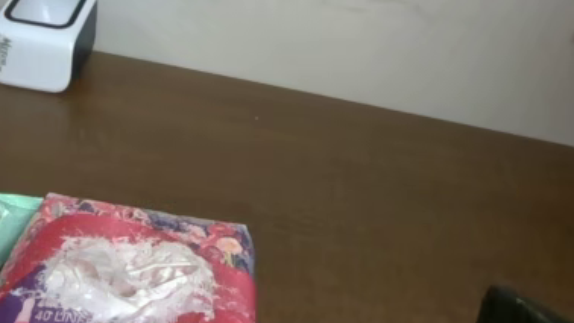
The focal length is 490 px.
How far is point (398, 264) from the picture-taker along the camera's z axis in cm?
39.4

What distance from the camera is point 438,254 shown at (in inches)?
16.47

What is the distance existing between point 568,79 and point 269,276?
48.8cm

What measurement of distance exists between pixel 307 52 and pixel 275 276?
0.337 metres

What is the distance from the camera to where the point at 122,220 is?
27.4 centimetres

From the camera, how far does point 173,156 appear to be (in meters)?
0.442

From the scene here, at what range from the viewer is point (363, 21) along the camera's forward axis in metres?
0.588

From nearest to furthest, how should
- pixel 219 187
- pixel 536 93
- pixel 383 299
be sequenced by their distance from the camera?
pixel 383 299 → pixel 219 187 → pixel 536 93

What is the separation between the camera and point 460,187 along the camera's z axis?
0.522 m

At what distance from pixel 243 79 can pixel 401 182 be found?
0.797 ft

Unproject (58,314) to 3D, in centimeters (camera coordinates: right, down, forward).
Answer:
(-10.1, 6.8, 21.0)

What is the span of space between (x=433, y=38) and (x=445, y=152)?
0.137 meters

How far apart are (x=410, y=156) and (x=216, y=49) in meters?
0.262

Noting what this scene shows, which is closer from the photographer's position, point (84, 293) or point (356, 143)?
point (84, 293)

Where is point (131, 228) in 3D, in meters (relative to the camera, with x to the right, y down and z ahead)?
(-0.088, 0.038, 0.271)

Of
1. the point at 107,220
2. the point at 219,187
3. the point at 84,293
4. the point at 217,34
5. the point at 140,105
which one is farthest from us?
the point at 217,34

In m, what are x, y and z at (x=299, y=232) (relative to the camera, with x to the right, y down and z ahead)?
(0.009, 0.055, 0.396)

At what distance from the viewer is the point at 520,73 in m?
0.629

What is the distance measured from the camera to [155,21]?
0.582 m

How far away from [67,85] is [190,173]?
0.178 meters

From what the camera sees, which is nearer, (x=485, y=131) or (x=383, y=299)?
(x=383, y=299)

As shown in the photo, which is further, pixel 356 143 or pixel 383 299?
pixel 356 143

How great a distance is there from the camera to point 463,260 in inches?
16.49
